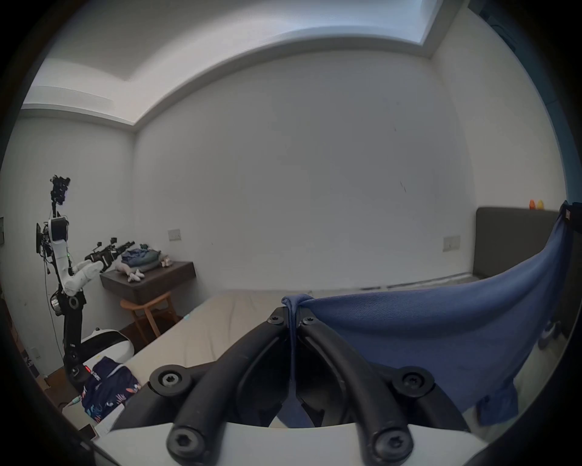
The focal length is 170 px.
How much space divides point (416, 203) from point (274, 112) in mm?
1085

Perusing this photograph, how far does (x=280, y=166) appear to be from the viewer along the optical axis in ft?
3.331

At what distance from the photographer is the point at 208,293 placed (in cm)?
128.4

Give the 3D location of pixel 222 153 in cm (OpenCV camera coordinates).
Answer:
(-48.9, -57.0, 107.9)

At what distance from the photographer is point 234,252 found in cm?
116.5

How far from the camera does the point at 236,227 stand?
3.716 feet

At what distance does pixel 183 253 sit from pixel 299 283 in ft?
3.292

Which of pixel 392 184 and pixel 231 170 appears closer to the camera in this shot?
pixel 392 184

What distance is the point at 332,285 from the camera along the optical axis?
1053 mm

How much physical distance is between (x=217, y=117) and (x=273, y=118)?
48.0 centimetres

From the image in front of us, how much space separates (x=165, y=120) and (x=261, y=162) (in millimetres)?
1257

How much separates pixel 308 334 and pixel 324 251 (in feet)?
3.206

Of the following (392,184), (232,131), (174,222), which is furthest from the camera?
(174,222)

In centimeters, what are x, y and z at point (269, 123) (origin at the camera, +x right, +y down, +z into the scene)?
(-14.3, -73.1, 98.6)

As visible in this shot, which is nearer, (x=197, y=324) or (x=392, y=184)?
(x=197, y=324)

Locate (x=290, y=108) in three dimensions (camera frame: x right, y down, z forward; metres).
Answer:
(-0.008, -0.828, 0.946)

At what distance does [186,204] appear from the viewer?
3.941 ft

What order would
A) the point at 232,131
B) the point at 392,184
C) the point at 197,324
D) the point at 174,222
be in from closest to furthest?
the point at 197,324 → the point at 392,184 → the point at 232,131 → the point at 174,222

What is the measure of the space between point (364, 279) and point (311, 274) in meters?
0.341

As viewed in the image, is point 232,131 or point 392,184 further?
point 232,131

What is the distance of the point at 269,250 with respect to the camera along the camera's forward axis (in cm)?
110.7

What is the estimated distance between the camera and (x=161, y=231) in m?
1.312

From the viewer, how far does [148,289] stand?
2.691 feet
